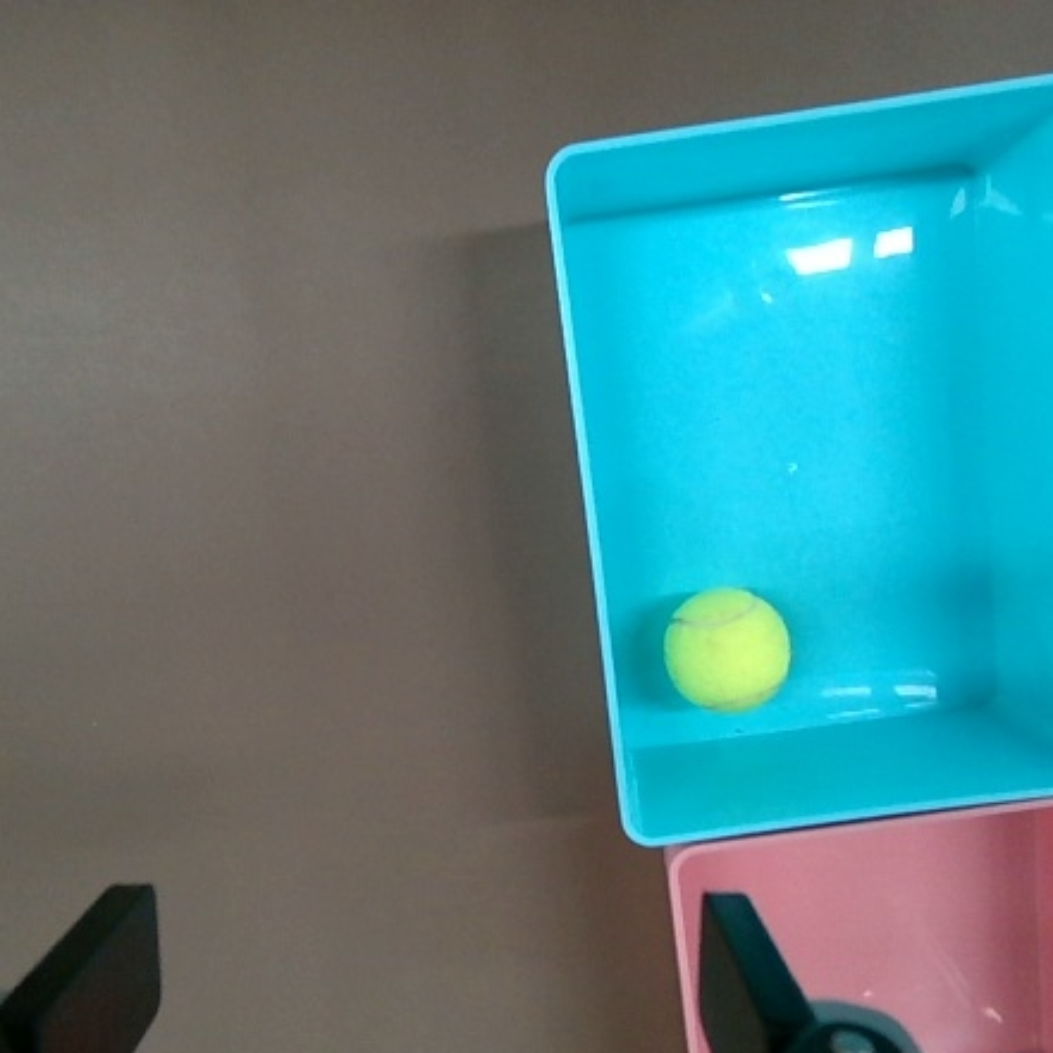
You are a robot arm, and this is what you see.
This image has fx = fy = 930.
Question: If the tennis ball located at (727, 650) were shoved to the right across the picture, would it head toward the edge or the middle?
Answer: The edge.

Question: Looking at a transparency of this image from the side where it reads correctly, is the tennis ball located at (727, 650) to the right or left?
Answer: Right.

